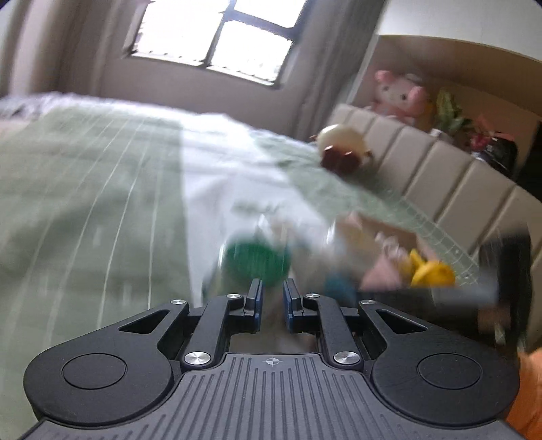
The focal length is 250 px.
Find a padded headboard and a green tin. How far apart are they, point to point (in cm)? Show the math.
Padded headboard: at (440, 176), depth ≈ 75.0 cm
Green tin: at (258, 259), depth ≈ 23.7 cm
Gap in the image plane ≈ 65.1 cm
Depth gap = 75.0 − 23.7 = 51.3 cm
Total distance = √(gap in the image plane² + depth gap²) = √(65.1² + 51.3²) = 82.9 cm
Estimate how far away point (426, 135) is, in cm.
83.2
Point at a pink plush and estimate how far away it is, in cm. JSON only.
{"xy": [399, 95], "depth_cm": 117.9}
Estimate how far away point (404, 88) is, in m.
1.150
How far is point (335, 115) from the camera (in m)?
1.362
